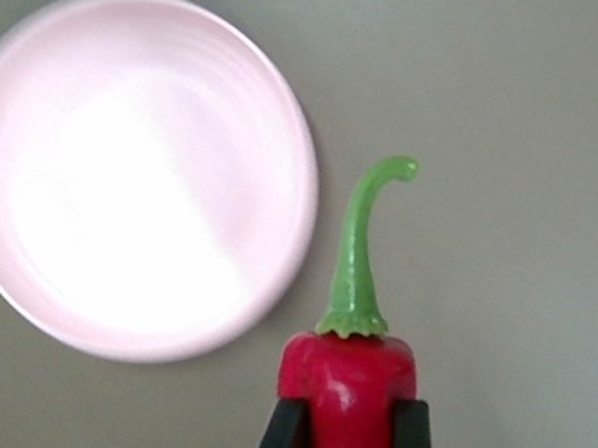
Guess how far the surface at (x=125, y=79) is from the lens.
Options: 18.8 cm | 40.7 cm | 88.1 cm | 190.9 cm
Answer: 40.7 cm
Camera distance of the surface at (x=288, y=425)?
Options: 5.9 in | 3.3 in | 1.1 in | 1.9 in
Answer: 5.9 in
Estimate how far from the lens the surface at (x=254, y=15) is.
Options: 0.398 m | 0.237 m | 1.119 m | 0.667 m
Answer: 0.398 m
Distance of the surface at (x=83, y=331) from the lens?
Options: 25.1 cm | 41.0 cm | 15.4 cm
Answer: 41.0 cm
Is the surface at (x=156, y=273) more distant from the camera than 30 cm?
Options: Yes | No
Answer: Yes
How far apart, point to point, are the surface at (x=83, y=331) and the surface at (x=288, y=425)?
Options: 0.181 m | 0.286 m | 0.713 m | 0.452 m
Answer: 0.286 m
